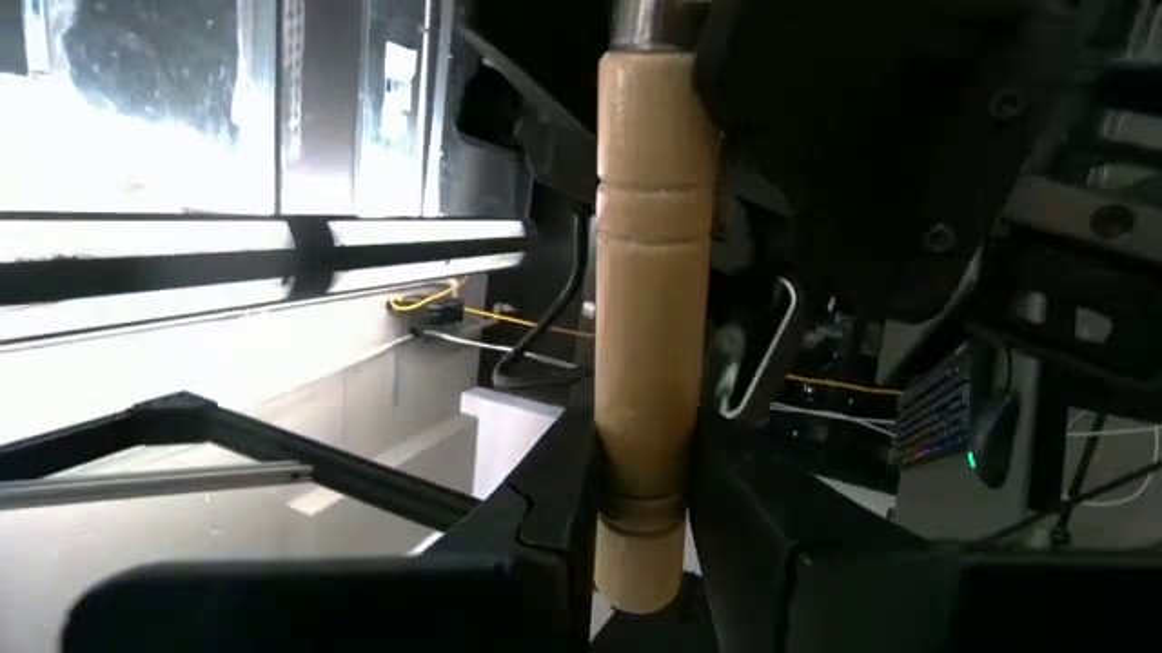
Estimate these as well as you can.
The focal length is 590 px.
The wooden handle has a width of 1.7 cm.
